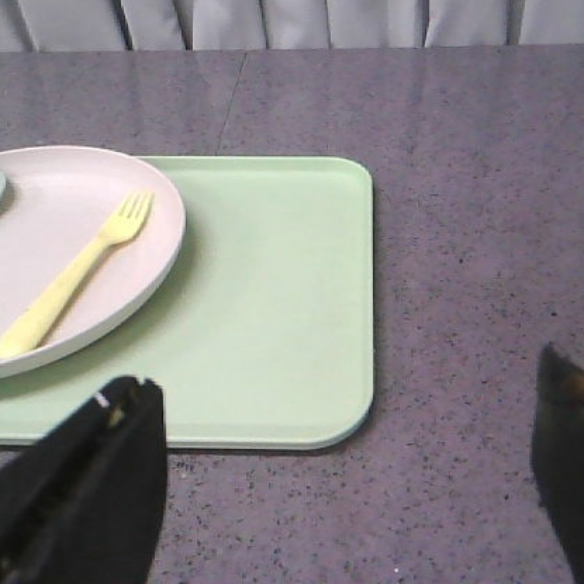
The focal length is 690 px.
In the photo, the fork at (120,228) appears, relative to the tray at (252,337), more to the left.
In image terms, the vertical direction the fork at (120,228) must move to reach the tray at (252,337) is down.
